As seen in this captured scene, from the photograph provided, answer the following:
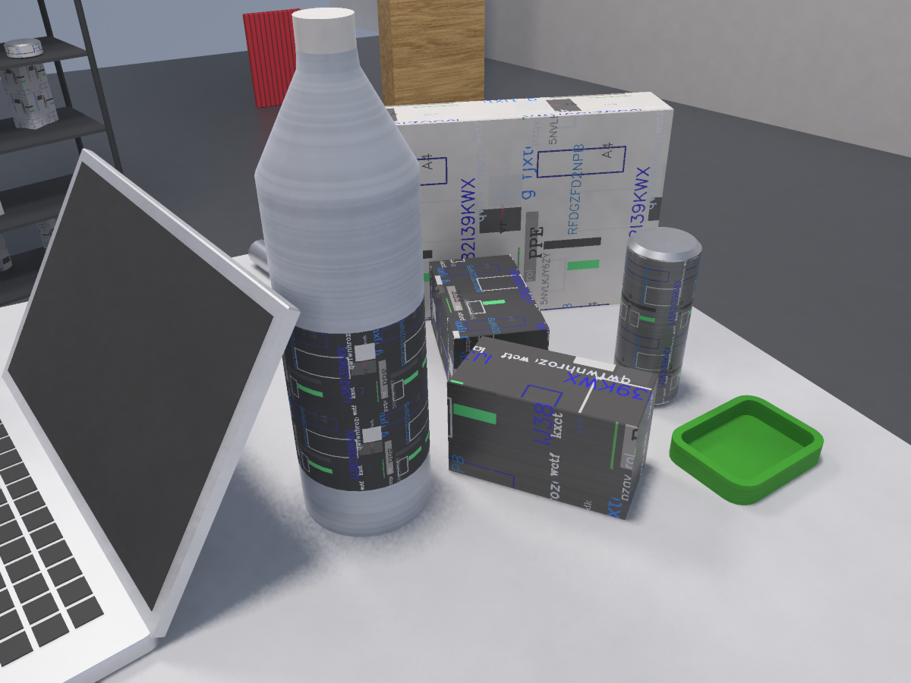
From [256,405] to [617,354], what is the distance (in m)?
0.311

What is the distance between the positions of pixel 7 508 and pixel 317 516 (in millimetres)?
204

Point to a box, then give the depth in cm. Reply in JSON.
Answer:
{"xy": [550, 424], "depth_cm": 51.0}

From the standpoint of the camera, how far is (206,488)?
0.429 meters

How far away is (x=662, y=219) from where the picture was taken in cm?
262.4

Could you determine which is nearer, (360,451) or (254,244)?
(360,451)

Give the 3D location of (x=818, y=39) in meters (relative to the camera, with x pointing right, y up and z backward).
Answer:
(1.453, 1.207, -3.188)

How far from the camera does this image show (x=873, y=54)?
10.038 feet

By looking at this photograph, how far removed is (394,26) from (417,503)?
3.242m

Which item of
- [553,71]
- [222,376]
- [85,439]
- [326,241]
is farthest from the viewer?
[553,71]

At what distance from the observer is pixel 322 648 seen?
44.6 cm

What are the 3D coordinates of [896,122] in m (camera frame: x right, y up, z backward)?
(1.710, 0.848, -3.088)

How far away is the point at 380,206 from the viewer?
40.3cm

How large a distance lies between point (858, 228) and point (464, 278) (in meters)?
2.284

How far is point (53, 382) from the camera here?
58.3 cm

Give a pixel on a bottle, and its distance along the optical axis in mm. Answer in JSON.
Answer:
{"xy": [348, 285], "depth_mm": 418}

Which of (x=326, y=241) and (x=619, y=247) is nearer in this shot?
(x=326, y=241)

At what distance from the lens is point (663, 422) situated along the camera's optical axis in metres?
0.614

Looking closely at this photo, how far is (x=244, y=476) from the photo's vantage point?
0.566 metres
